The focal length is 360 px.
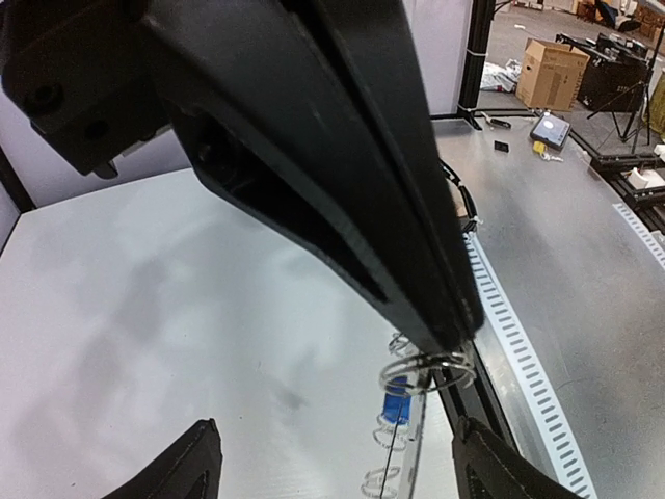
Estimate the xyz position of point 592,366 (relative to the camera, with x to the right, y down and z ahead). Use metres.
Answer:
(0.320, 0.138, 0.328)

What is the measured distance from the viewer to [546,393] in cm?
31.7

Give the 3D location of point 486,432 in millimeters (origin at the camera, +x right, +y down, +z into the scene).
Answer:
(42, 47, 78)

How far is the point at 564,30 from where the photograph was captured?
3703 millimetres

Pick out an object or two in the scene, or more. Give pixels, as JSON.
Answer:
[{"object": "blue key", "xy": [396, 402]}]

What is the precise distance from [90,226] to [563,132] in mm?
984

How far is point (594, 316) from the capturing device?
14.57 inches

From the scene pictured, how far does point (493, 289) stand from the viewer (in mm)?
413

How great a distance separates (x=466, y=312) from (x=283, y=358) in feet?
1.11

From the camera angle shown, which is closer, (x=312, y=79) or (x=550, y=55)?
(x=312, y=79)

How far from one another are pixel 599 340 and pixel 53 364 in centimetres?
70.3

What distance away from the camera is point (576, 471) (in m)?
0.26

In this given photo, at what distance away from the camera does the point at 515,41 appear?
3.25m

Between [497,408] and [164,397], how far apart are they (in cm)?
35.3

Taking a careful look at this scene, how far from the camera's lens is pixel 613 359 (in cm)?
32.8

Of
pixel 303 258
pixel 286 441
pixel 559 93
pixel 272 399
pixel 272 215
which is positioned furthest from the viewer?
pixel 559 93

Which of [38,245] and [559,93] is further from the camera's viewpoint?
[559,93]

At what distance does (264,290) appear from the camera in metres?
0.43
